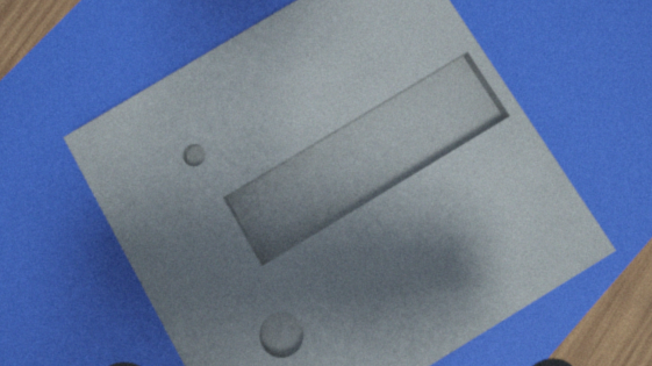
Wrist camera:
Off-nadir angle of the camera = 4°
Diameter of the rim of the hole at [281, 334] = 17 millimeters
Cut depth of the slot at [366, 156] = 7 millimeters
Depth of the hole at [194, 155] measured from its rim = 5 millimeters
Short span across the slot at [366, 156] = 31 millimeters
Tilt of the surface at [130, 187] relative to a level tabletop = 0°
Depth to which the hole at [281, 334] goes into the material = 5 millimeters
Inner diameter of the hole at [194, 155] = 9 millimeters
